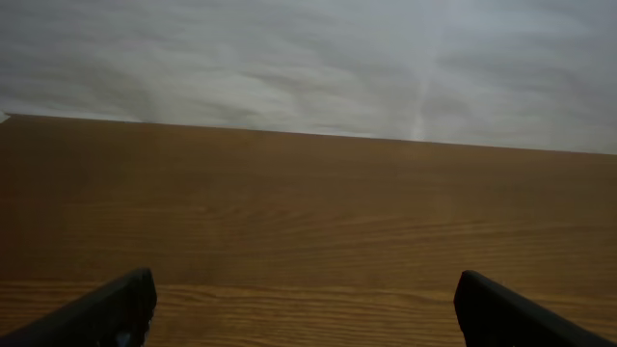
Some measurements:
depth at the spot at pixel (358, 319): 28.9 cm
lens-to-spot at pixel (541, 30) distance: 55.6 cm
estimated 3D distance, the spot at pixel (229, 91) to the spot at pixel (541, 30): 58.0 cm
